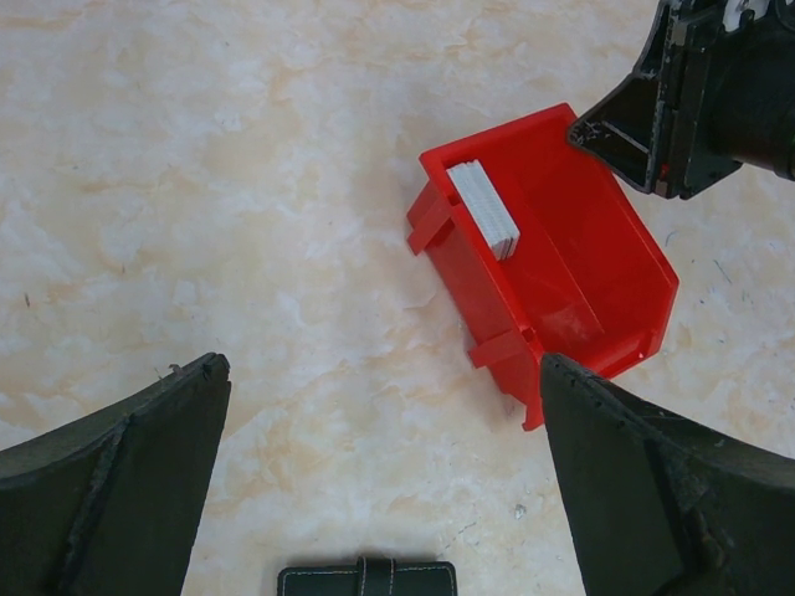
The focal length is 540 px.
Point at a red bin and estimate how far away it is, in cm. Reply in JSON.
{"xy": [573, 298], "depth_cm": 39.6}
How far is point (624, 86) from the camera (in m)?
0.287
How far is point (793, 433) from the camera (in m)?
0.420
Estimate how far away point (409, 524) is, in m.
0.334
